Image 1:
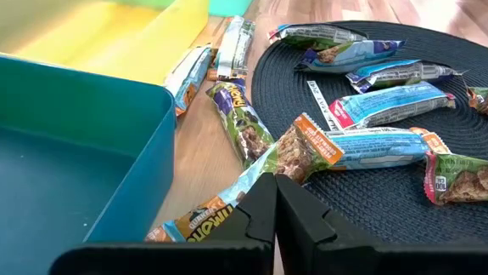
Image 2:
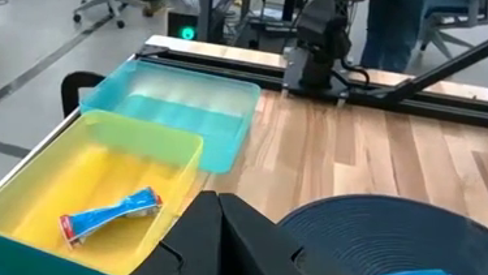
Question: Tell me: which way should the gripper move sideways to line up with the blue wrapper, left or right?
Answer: left

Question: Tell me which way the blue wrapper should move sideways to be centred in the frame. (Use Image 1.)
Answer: left

